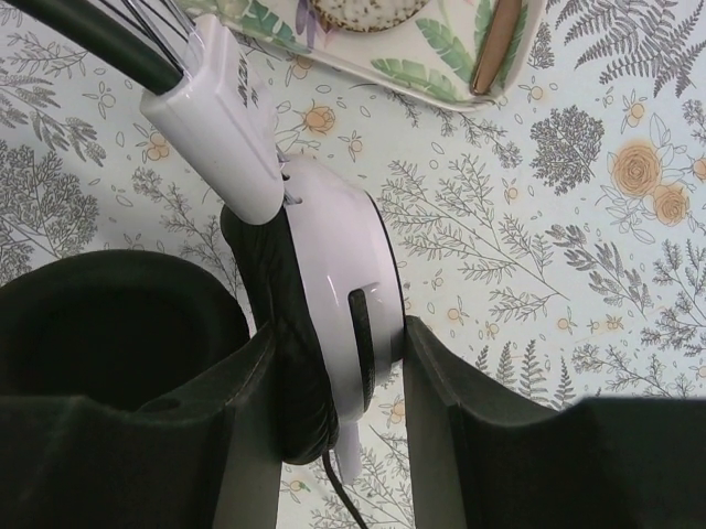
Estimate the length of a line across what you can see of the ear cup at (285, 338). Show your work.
Real size ≈ 7.2 cm
Opposite edges: (255, 226), (317, 457)
Apparent size = √((317 - 255)² + (457 - 226)²) = 239 px
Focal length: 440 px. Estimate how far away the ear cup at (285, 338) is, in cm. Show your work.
Depth = focal length × real size / apparent size = 440 × 7.2 / 239 = 13.3 cm
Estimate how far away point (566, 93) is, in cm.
30.9
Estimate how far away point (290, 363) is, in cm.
11.8
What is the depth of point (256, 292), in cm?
12.8
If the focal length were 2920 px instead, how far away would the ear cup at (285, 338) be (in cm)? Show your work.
Depth = focal length × real size / apparent size = 2920 × 7.2 / 239 = 88.0 cm
